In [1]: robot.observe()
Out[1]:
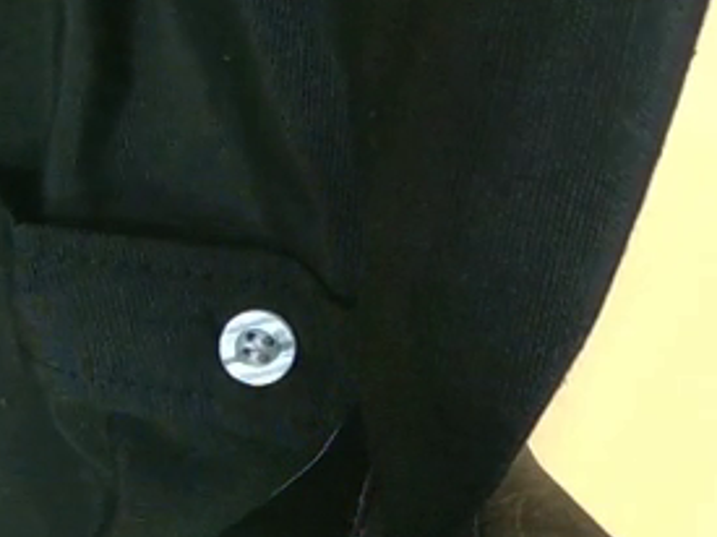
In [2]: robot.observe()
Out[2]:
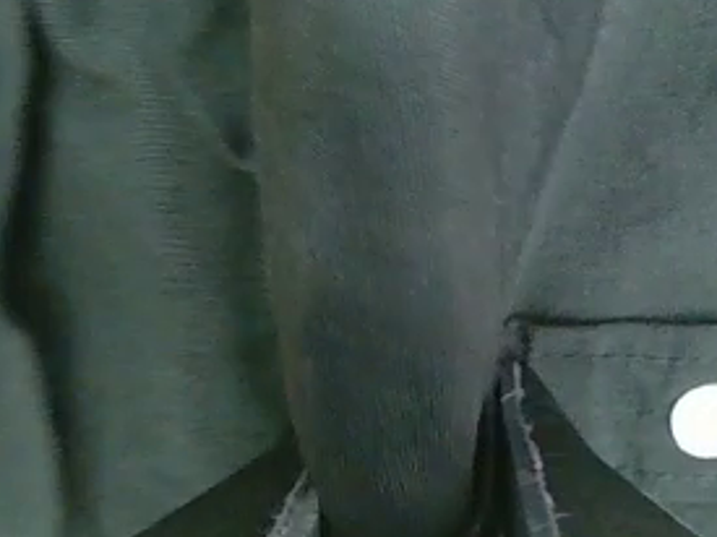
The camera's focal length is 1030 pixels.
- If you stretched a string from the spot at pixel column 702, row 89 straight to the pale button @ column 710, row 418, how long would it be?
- 6.1 centimeters
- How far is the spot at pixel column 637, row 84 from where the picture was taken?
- 15.8 centimeters
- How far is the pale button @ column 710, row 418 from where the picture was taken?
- 18.2 centimeters
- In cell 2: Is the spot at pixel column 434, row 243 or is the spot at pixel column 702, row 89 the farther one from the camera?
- The spot at pixel column 702, row 89
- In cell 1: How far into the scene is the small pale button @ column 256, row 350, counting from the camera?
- 18.8 centimeters
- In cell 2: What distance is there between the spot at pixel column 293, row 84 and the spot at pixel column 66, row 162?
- 6.4 centimeters
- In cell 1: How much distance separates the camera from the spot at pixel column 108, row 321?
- 18.7 centimeters
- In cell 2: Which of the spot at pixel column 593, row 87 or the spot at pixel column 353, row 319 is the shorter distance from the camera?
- The spot at pixel column 353, row 319
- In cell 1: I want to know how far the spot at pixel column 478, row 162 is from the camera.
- 10.2 centimeters
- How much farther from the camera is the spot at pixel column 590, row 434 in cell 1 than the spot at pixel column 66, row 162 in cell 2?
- 11.1 centimeters
